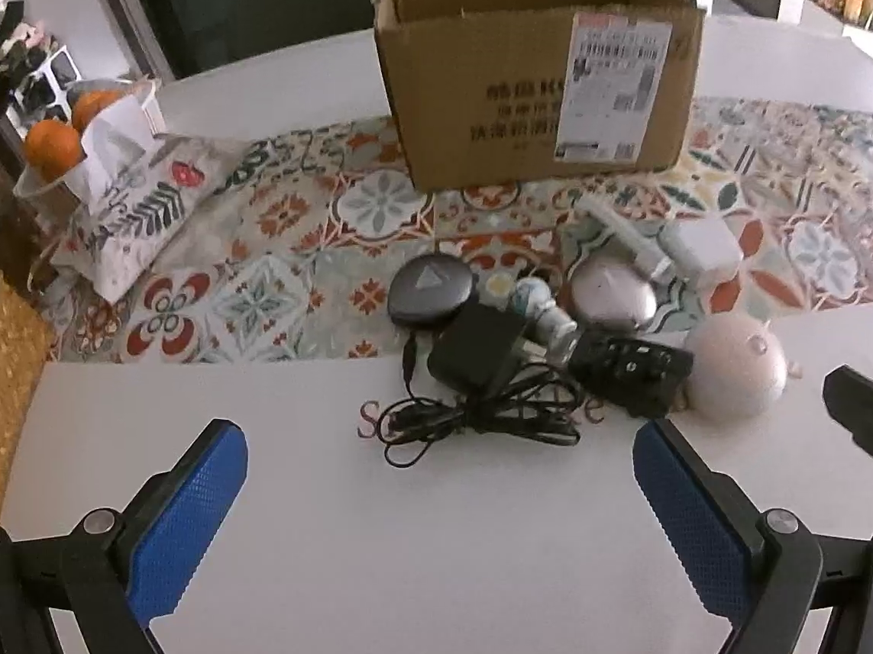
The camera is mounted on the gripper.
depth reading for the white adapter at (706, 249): 28.1 centimetres
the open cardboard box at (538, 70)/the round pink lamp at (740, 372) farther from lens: the open cardboard box
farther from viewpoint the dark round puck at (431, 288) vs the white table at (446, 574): the dark round puck
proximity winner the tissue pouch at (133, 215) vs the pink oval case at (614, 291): the pink oval case
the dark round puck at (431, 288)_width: 6.0 centimetres
